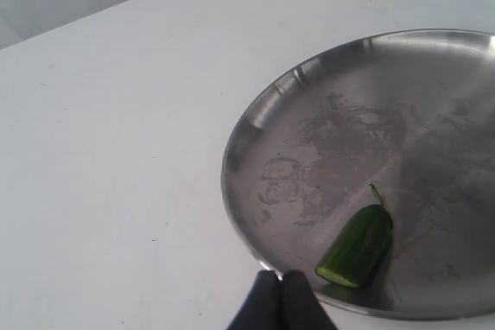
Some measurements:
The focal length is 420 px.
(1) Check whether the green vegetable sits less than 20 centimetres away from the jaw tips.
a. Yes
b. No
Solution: a.
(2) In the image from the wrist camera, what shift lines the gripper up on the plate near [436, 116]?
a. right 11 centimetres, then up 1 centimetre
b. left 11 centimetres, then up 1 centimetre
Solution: a.
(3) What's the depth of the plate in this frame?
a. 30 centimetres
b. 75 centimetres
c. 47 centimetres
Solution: a.
